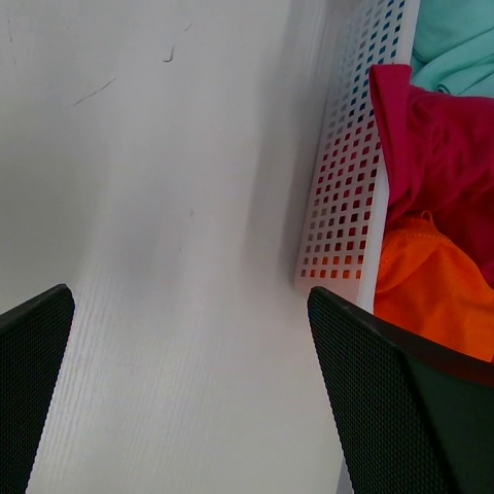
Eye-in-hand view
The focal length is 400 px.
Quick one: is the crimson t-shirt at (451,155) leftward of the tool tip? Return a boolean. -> false
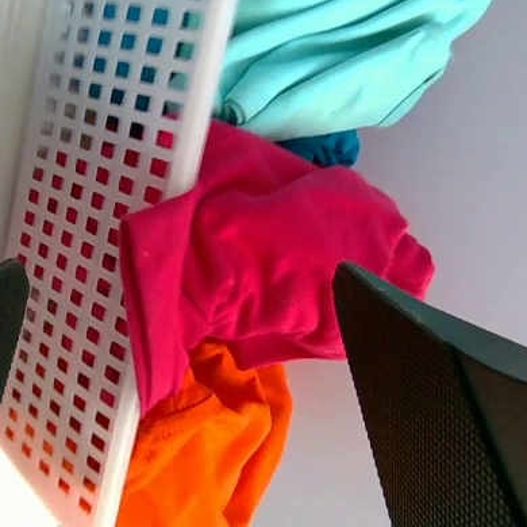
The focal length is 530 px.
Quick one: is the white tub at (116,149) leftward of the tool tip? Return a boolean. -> true
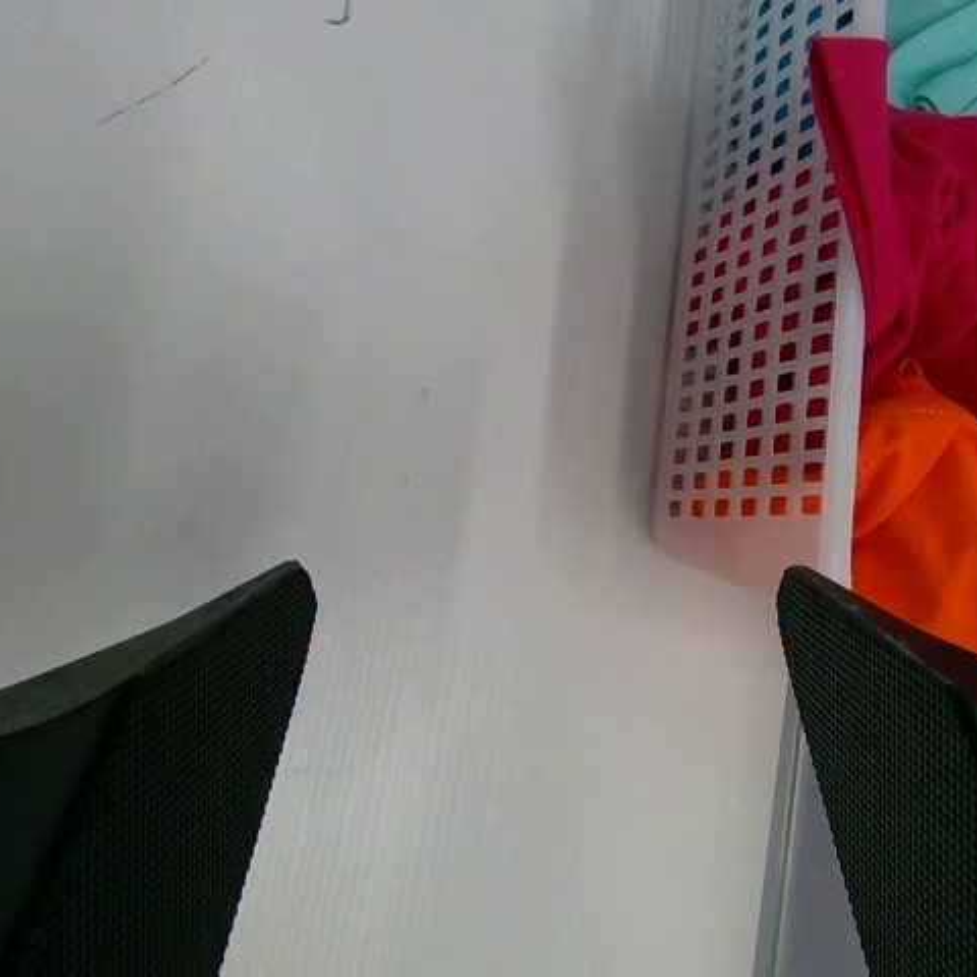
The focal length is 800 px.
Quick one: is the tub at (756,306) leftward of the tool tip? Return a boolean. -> false
